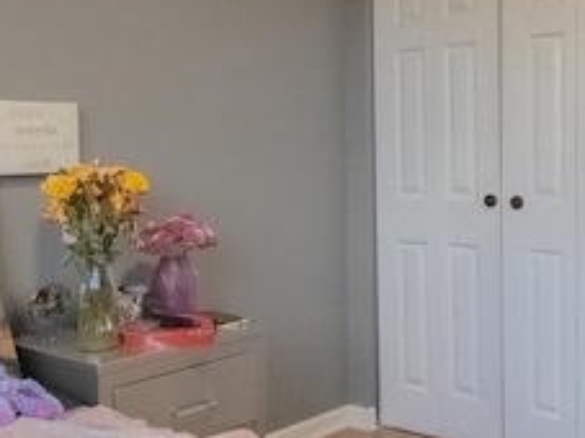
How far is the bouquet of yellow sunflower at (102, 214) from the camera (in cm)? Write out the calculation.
Edges: (40, 188), (150, 188)
Real size ≈ 29.1 cm
Size in pixels = 150 - 40 = 110 px
Focal length ≈ 830 px
Distance = focal length * real size / size in pixels = 830 * 29.1 / 110 = 219.6 cm
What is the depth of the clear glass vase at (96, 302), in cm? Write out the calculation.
Edges: (98, 264), (98, 351)
Real size ≈ 23.2 cm
Size in pixels = 351 - 264 = 87 px
Distance = focal length * real size / size in pixels = 830 * 23.2 / 87 = 221.3 cm
